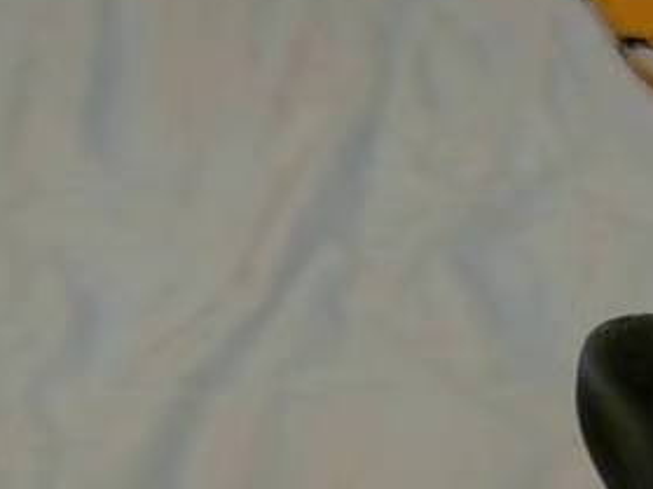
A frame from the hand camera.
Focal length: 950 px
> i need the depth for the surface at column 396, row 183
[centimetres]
36.4 cm
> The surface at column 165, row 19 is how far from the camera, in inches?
18.0 in
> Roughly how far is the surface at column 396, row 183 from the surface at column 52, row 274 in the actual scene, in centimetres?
13.5 cm
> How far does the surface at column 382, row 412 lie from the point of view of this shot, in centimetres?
28.1 cm
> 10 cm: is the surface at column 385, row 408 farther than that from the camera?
yes
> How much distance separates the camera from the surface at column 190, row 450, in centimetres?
26.2 cm
